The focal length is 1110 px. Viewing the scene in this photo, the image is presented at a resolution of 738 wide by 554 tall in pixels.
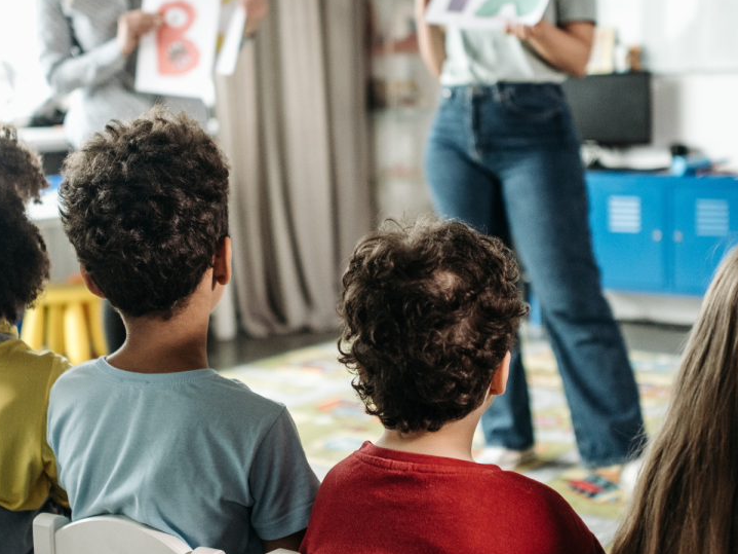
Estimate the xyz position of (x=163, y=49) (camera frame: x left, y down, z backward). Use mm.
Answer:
(490, -541, -2622)

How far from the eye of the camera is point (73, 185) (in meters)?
1.16

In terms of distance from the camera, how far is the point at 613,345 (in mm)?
2360

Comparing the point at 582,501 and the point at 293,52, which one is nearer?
the point at 582,501

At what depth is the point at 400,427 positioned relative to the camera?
3.21ft

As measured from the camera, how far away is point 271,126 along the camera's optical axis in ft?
14.0

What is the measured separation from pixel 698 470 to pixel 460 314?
229mm

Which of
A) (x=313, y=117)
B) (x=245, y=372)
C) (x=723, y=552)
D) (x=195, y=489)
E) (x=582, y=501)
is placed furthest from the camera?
(x=313, y=117)

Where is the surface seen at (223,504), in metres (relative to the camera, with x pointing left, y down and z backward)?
(0.14, 0.21, -1.06)

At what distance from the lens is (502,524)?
898 millimetres

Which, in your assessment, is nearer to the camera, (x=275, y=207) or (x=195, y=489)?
(x=195, y=489)

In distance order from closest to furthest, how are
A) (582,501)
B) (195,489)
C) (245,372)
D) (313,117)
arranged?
(195,489) → (582,501) → (245,372) → (313,117)

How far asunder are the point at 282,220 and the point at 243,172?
244mm

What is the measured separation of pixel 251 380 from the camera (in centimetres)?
354

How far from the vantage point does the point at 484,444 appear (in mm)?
2659

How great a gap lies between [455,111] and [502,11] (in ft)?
0.77

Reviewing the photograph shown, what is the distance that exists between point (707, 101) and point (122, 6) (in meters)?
2.53

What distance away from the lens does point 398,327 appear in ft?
3.13

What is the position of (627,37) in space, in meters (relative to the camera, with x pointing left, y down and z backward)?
(-1.04, -0.97, -4.45)

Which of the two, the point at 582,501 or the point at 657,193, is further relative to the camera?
the point at 657,193

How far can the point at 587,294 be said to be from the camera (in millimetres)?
2352

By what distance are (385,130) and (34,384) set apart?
3675mm

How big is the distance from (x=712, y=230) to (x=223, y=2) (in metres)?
2.14
